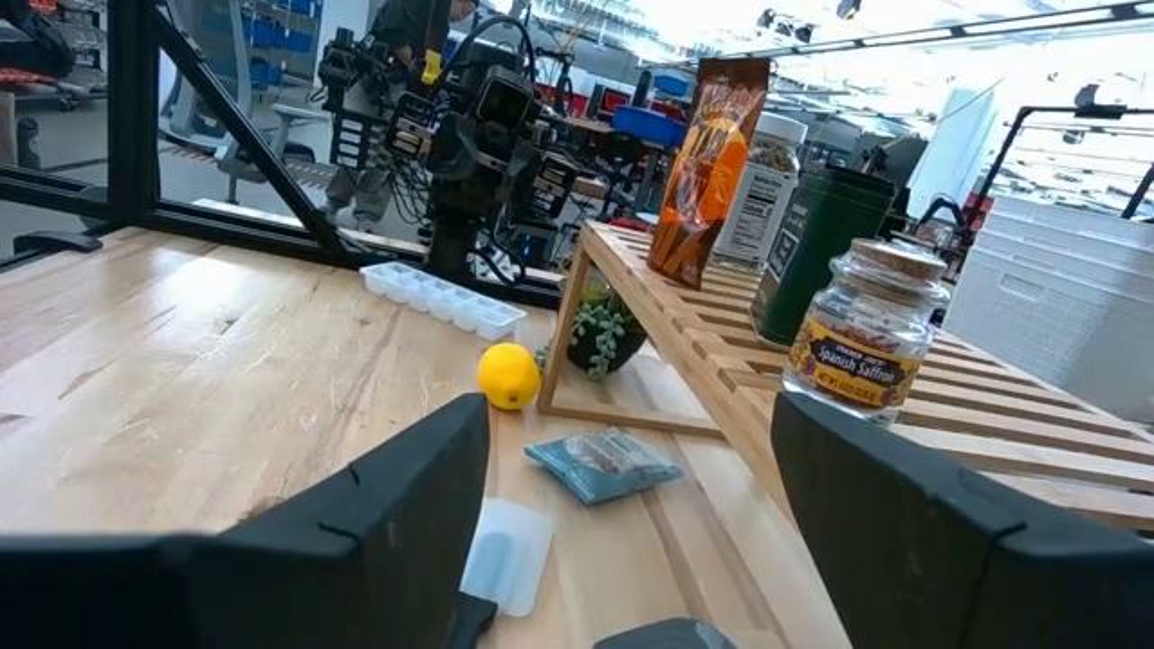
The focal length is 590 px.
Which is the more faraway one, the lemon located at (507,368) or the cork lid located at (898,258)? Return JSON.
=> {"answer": "lemon"}
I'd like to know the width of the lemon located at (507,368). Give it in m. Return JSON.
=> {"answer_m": 0.049}
